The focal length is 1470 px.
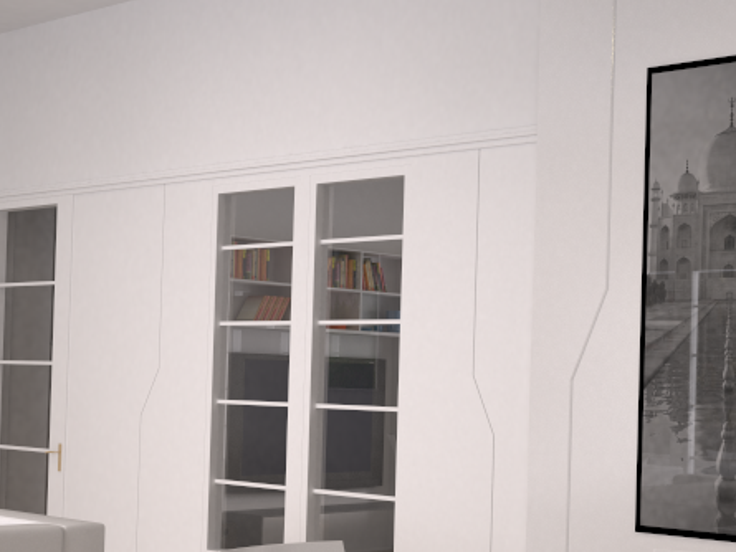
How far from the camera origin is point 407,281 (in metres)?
6.70

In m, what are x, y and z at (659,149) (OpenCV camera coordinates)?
(1.10, -0.48, 5.52)

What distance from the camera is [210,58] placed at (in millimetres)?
7870

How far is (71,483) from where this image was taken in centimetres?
854

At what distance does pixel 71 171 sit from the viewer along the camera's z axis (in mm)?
8748

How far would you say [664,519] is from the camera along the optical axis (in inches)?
211

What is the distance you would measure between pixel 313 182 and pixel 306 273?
0.44 metres

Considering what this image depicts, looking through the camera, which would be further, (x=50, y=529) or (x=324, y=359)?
(x=324, y=359)

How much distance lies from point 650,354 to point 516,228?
101 cm

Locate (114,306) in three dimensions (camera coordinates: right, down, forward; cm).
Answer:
(-139, 18, 835)

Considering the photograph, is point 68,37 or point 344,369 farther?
point 68,37

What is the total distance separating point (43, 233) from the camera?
9809 mm

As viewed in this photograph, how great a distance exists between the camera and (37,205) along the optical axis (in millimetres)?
8978

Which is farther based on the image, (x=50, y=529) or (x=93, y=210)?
(x=93, y=210)

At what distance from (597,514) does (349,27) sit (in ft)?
9.05

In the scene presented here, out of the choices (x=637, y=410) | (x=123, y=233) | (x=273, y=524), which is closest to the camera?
(x=637, y=410)

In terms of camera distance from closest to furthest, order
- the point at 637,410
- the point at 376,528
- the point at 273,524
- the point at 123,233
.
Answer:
the point at 637,410
the point at 376,528
the point at 273,524
the point at 123,233

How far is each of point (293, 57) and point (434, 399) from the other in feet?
6.41

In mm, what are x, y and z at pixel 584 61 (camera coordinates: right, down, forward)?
(863, -852, 5836)

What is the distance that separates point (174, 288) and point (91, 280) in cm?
77

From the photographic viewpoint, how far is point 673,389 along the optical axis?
5.38 metres

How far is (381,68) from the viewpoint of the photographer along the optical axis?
273 inches

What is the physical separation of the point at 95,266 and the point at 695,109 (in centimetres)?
418
